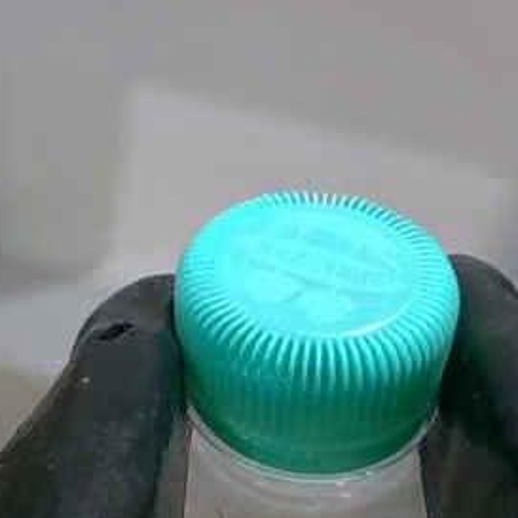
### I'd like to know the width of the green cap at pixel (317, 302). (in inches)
1.1 inches

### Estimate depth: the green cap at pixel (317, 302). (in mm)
79 millimetres

